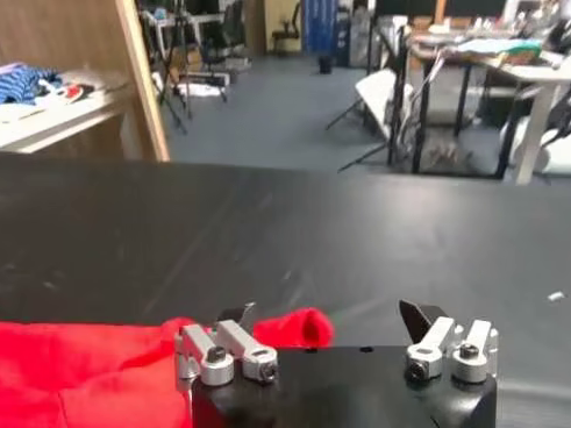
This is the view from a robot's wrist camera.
Q: Depth reading at the shirt at pixel 54,373? No need to be exact. Spell it out.
A: Two hundred sixty-two millimetres
Q: Give me the range from the camera to the spot at 157,111. No need to be exact. Spell it out.
A: One thousand one hundred ninety-one millimetres
Q: What is the true 3D distance from the spot at 225,293 to the shirt at pixel 54,373? No need to be exact. Spell it out.
A: One hundred thirty-eight millimetres
